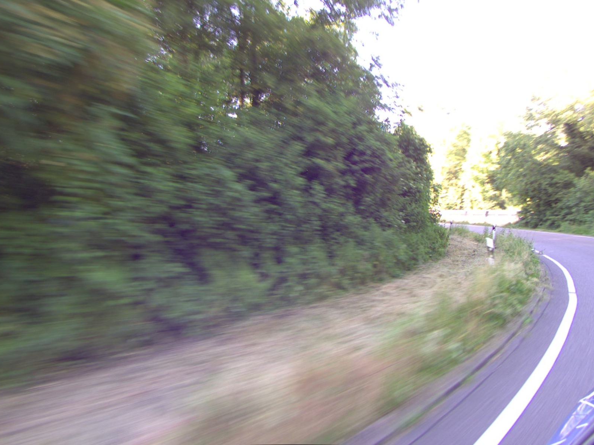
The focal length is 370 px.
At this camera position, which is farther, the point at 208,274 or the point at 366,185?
the point at 366,185

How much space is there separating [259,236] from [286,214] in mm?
735

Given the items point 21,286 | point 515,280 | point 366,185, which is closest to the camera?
point 21,286

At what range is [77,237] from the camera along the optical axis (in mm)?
4502

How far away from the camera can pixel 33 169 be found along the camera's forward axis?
15.9ft

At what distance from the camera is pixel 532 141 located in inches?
1265

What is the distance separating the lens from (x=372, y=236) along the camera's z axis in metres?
10.1

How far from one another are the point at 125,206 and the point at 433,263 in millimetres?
10580

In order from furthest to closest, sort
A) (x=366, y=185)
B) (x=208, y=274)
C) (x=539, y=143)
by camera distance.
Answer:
(x=539, y=143)
(x=366, y=185)
(x=208, y=274)

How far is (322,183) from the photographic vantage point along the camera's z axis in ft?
32.7

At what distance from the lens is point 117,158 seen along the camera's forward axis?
5661 millimetres

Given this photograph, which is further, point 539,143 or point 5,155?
point 539,143

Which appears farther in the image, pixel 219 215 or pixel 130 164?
pixel 219 215

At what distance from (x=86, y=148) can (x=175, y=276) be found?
8.83 ft

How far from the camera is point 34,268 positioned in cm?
495

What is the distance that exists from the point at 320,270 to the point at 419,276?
4.25 meters

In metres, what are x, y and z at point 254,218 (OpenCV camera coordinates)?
(-0.84, -0.07, 7.35)

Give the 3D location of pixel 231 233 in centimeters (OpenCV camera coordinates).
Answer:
(-121, 19, 678)

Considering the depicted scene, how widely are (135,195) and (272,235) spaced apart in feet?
9.07

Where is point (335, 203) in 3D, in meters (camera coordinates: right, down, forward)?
(1.03, -0.49, 9.74)

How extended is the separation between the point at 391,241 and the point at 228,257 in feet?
17.5

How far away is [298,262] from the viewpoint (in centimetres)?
779

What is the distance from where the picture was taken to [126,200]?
577cm
